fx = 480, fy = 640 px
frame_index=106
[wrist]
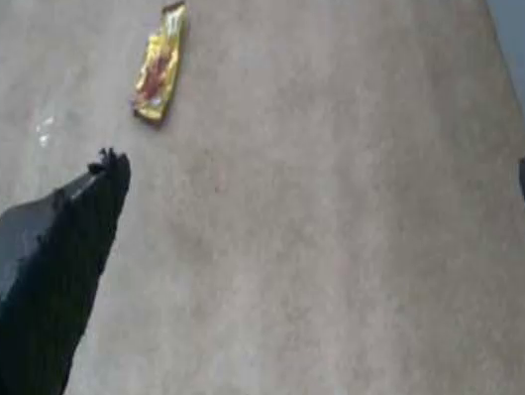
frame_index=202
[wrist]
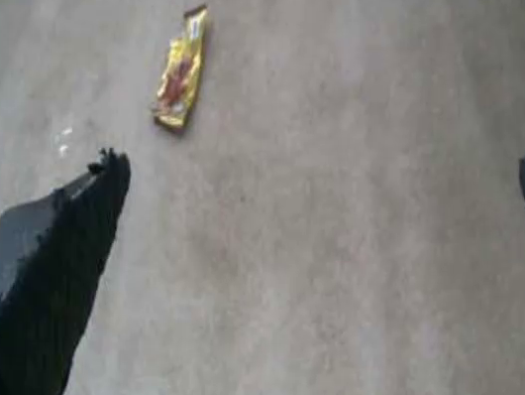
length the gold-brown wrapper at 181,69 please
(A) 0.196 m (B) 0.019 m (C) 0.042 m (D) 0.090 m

A

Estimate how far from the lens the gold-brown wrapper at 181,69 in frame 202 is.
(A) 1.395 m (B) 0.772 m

B

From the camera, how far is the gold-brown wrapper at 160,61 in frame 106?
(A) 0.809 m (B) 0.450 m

A

